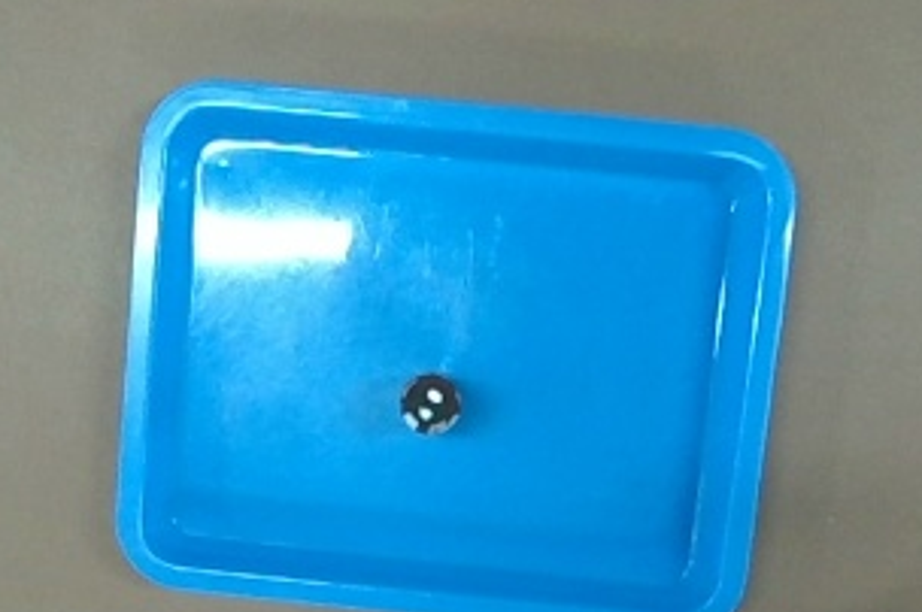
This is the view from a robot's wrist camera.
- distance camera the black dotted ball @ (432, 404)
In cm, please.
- 59.4 cm.
